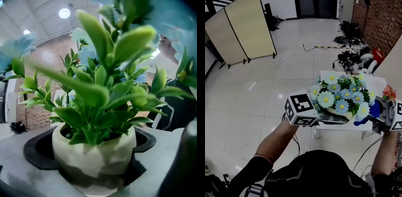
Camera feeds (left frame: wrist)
Query: What's the z-distance of the surface at (57,48) from the camera in feet?
Result: 5.9 feet
Query: Could you tell me how far apart the surface at (61,48) and the surface at (40,82) really are in feet?
Result: 5.7 feet
Query: i need the depth for the surface at (40,82)
I need it in feet.
Result: 5.1 feet
Query: What's the camera's distance to the surface at (63,49) in feet?
Result: 5.9 feet
Query: distance camera the surface at (41,84)
I need it in feet.
Result: 5.1 feet
Query: How far is it from the surface at (41,84) over to the surface at (60,60) in feet?
Result: 3.8 feet
